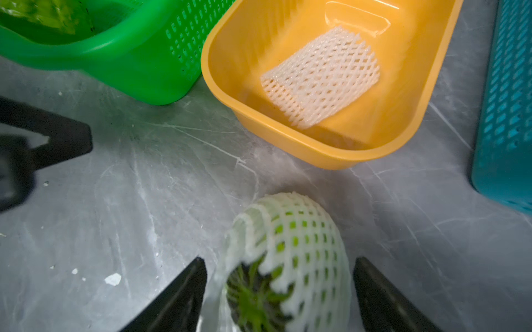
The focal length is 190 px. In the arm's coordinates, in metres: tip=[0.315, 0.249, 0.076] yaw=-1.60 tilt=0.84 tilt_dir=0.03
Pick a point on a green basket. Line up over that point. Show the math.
Green basket: pixel (141, 54)
Where the gripper would land: (279, 257)
Gap right in the image ~ -0.102 m
Gap up in the image ~ 0.130 m
Image right, in the arm's axes = (cos(yaw), sin(yaw)) = (cos(-1.60), sin(-1.60)) = (-0.029, -1.000)
Image up, in the arm's axes = (-sin(yaw), cos(yaw)) = (1.000, -0.029)
Move = gap right * image right + gap up * image up = -0.102 * (-0.029, -1.000) + 0.130 * (1.000, -0.029) = (0.133, 0.098) m
Target = tip + move = (0.315, 0.249) + (0.133, 0.098) = (0.448, 0.347) m
Distance to move = sqrt(0.133**2 + 0.098**2) = 0.165 m
Lined up before moving (within 0.02 m)? 0.165 >= 0.02, so no
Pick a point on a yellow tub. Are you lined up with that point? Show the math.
Yellow tub: pixel (261, 31)
Where the gripper would land: (279, 257)
Gap right in the image ~ -0.019 m
Gap up in the image ~ 0.198 m
Image right, in the arm's axes = (cos(yaw), sin(yaw)) = (cos(-1.60), sin(-1.60)) = (-0.029, -1.000)
Image up, in the arm's axes = (-sin(yaw), cos(yaw)) = (1.000, -0.029)
Move = gap right * image right + gap up * image up = -0.019 * (-0.029, -1.000) + 0.198 * (1.000, -0.029) = (0.199, 0.013) m
Target = tip + move = (0.315, 0.249) + (0.199, 0.013) = (0.514, 0.262) m
Distance to move = sqrt(0.199**2 + 0.013**2) = 0.199 m
Lined up (within 0.02 m)? 0.199 >= 0.02, so no
